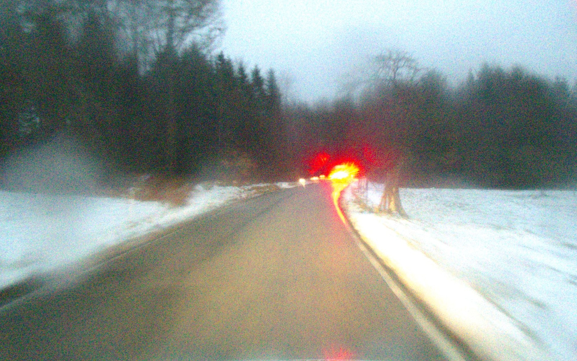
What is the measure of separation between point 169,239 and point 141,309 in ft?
24.3

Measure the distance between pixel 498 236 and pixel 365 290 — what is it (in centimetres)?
1078

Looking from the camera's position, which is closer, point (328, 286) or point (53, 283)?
point (328, 286)

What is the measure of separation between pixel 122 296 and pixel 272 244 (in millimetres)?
4830

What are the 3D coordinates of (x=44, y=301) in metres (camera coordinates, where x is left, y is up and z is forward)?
(3.33, -1.57, 6.79)

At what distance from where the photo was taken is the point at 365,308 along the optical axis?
19.5ft

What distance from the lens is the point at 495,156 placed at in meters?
64.9

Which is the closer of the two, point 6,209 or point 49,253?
point 49,253

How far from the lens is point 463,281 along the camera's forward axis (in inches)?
296

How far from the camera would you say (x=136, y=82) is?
59.2 m

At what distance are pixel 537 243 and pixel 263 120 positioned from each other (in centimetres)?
6366

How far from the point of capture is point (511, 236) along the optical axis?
1558 cm

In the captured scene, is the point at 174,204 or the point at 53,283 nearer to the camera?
the point at 53,283

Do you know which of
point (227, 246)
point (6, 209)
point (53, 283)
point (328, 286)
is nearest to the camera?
point (328, 286)

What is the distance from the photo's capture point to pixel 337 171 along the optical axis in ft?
243

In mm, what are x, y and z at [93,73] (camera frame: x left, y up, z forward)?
(18707, 9799, 47558)

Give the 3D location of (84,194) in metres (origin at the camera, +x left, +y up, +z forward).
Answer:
(14.38, -0.94, 35.01)

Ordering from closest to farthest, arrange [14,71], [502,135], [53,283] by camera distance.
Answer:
[53,283] < [14,71] < [502,135]

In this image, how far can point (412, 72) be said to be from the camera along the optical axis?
23.1 m

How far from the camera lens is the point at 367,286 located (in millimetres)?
7119

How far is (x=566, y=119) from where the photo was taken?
72151mm

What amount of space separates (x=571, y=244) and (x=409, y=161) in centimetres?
904

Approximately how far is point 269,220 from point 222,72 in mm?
62566
